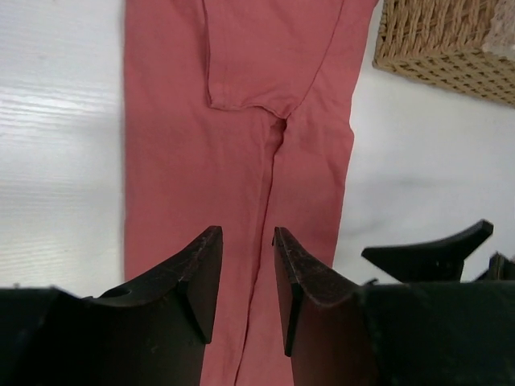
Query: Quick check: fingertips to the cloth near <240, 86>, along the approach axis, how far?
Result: around 197mm
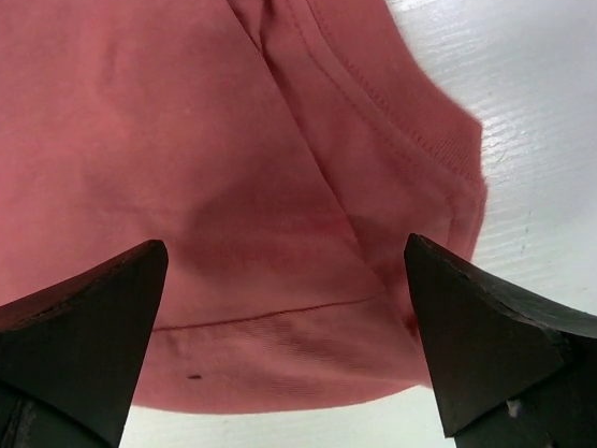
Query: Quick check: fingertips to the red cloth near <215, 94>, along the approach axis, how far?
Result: around 39mm
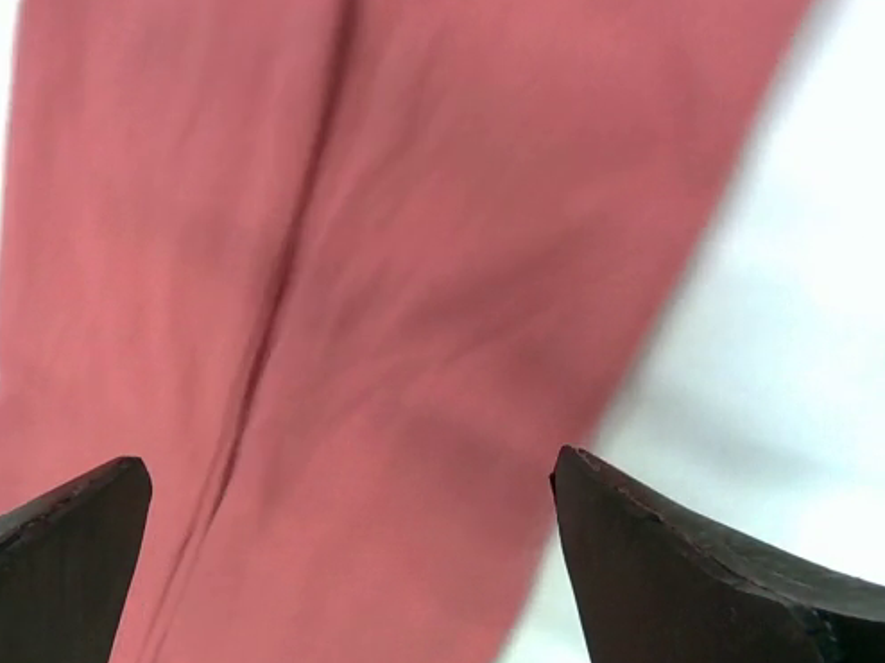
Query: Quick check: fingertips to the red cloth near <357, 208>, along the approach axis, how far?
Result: around 94mm
